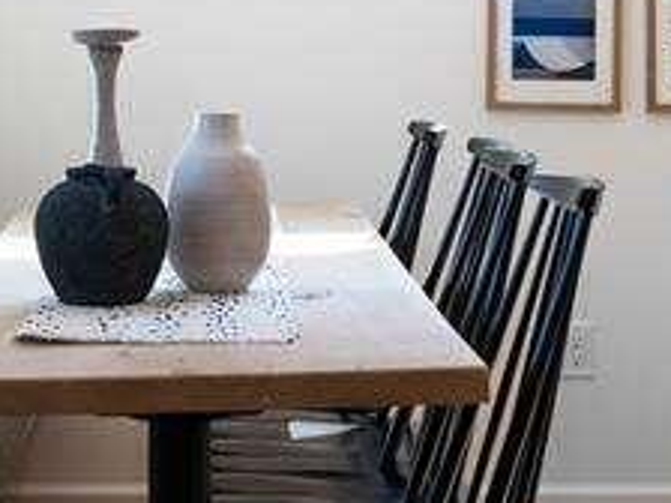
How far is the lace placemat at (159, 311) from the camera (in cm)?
274.4
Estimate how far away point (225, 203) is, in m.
3.008
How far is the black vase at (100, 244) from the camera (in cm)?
286.9
